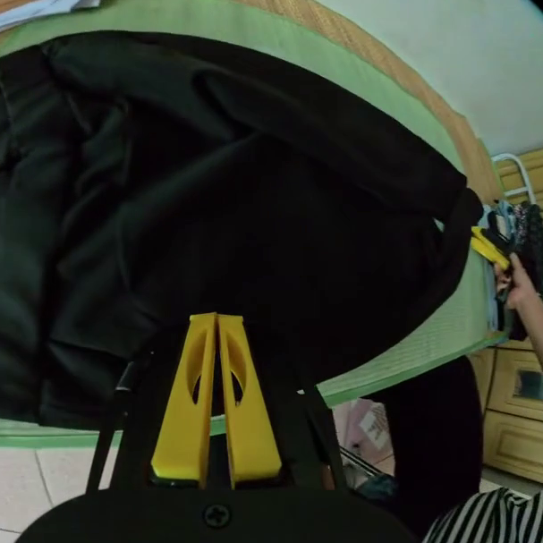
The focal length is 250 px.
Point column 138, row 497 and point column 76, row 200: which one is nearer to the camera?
Point column 138, row 497, I think.
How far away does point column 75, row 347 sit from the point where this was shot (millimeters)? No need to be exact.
Estimated at 155 mm.
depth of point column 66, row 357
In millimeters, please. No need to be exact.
The depth is 150 mm.
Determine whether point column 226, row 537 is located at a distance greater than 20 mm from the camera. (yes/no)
Yes
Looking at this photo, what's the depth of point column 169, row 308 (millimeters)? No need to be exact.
About 191 mm from the camera.
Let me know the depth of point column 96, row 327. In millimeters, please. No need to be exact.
Depth: 167 mm.
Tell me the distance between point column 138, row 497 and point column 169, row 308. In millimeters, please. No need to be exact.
Straight line: 168 mm.
